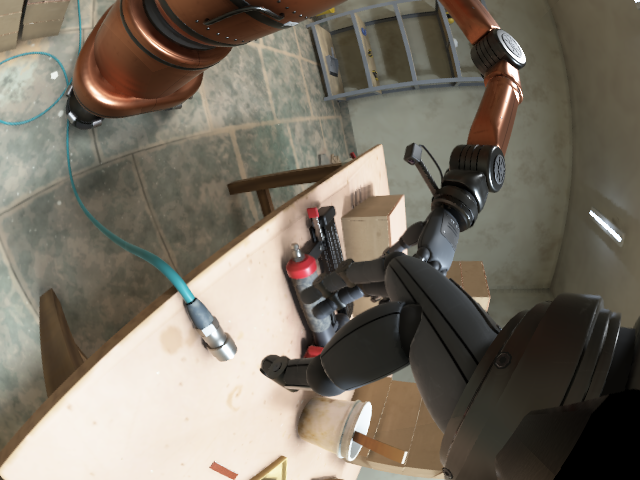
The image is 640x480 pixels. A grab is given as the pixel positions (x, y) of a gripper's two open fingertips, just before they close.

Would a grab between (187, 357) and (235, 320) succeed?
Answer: Yes

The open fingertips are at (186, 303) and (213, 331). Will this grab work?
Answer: No

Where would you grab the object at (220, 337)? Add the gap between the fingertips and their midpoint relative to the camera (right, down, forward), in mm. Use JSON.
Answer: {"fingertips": [[184, 331], [216, 306]], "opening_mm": 42, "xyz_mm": [-107, 70, 197]}

